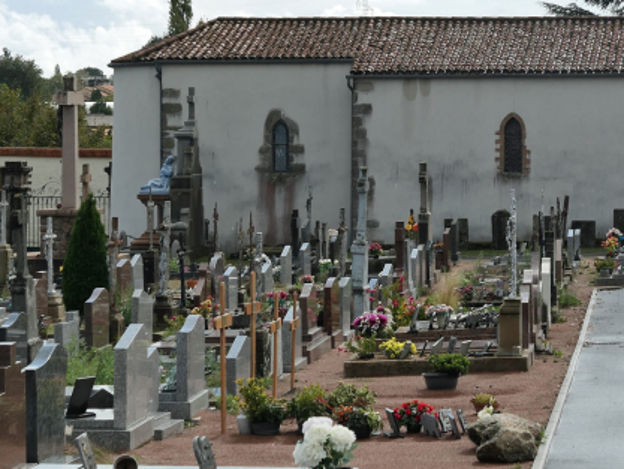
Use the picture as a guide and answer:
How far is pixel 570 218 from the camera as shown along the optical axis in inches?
1282

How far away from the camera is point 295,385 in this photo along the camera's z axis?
1477cm

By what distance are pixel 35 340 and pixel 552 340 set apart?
7.10 m

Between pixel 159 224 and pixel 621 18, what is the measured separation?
1459 centimetres

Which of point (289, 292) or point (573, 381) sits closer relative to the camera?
point (573, 381)

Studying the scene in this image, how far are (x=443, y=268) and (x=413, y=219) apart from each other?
5.68 metres

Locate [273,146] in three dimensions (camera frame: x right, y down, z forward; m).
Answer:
(-1.09, -2.48, 34.56)

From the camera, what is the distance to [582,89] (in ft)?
107

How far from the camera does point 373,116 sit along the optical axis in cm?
3352

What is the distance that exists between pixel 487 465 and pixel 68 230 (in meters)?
20.3

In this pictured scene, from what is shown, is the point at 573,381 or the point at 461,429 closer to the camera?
the point at 461,429

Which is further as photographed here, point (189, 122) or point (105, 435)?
point (189, 122)

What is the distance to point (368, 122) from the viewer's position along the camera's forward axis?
3357 centimetres

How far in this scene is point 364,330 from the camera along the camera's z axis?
16.9 metres

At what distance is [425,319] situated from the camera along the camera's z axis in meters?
18.8

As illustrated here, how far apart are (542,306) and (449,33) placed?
18.6m

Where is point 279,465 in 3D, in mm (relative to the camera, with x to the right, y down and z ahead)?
(-273, 1940, 10525)

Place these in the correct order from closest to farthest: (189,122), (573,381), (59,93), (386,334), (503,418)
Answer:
(503,418) < (573,381) < (386,334) < (59,93) < (189,122)

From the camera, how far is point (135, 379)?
11805 millimetres

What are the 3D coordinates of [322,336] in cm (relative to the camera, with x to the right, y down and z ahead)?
(16, 148, 1805)

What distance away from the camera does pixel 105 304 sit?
18.0m

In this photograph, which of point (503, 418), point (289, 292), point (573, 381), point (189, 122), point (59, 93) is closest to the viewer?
point (503, 418)

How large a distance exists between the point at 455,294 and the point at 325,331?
3648mm
